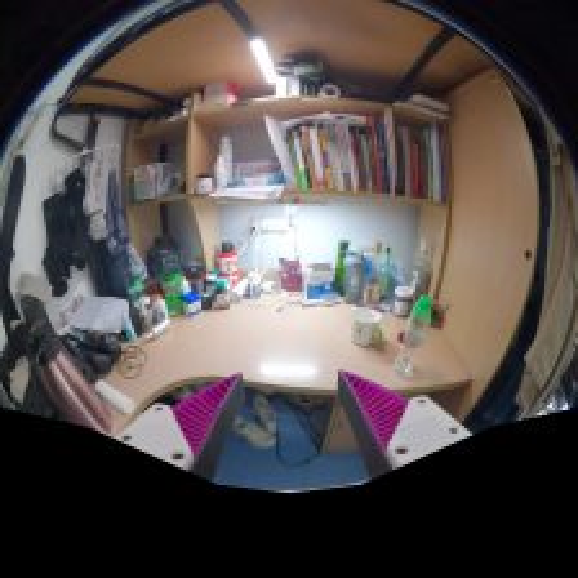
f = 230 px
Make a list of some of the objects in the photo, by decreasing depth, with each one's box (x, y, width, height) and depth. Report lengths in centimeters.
shoe: [253, 395, 23, 41]; 120.0 cm
shoe: [232, 415, 44, 34]; 103.1 cm
pink bag: [279, 258, 23, 34]; 101.5 cm
blue and white box: [304, 263, 31, 36]; 96.2 cm
white bottle: [219, 137, 13, 46]; 77.4 cm
book: [289, 129, 21, 59]; 74.1 cm
white bottle: [214, 155, 13, 36]; 73.8 cm
book: [333, 121, 23, 70]; 64.3 cm
white mug: [351, 307, 31, 39]; 64.1 cm
book: [361, 126, 16, 68]; 64.0 cm
book: [384, 108, 16, 86]; 61.7 cm
book: [397, 126, 16, 70]; 57.8 cm
clear plastic bottle: [395, 294, 36, 83]; 46.7 cm

